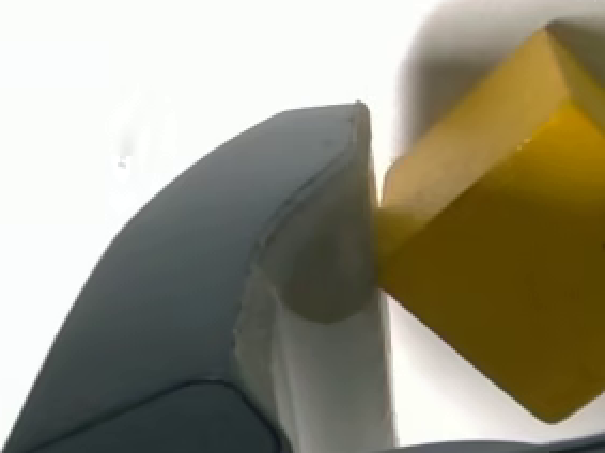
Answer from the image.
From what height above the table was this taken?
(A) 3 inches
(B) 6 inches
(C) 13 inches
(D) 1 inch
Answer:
B
